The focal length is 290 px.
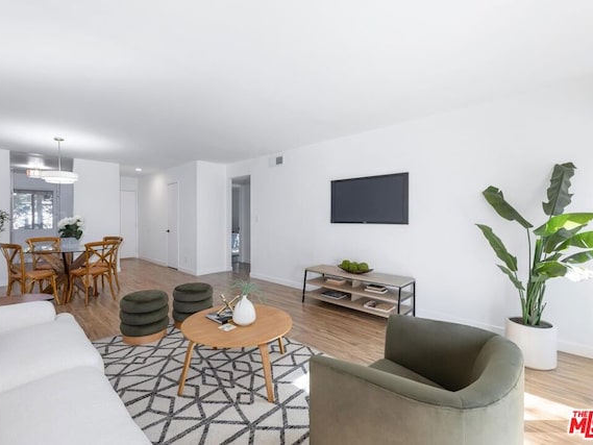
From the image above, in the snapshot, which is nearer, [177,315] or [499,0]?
[499,0]

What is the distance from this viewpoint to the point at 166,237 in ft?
23.4

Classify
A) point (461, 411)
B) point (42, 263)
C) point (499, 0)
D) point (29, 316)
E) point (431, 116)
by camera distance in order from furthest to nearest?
point (42, 263) > point (431, 116) > point (29, 316) > point (499, 0) > point (461, 411)

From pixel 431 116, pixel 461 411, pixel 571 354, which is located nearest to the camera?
pixel 461 411

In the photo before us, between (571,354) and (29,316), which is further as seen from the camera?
(571,354)

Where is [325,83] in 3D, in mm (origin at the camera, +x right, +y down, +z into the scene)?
(258, -1262, 2637)

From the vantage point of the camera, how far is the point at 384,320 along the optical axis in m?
3.57

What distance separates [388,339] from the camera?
1.78 meters

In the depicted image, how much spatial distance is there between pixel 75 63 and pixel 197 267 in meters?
4.39

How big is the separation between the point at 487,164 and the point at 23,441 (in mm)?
3932

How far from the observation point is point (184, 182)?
6390 millimetres

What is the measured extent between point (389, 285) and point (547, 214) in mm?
1540

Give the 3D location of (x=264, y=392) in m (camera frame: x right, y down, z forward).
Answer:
(-0.24, 1.21, 2.04)

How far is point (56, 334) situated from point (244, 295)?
4.07ft

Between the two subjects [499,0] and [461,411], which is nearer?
[461,411]

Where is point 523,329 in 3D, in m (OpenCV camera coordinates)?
(1.92, 0.91, 2.53)

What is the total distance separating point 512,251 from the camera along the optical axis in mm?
3007

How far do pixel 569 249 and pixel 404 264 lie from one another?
1.53 m

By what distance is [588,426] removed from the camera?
1865 millimetres

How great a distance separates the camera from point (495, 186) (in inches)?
122

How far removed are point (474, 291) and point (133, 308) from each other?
11.6 ft

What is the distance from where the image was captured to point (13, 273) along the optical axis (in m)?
3.86

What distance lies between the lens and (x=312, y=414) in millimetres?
1318
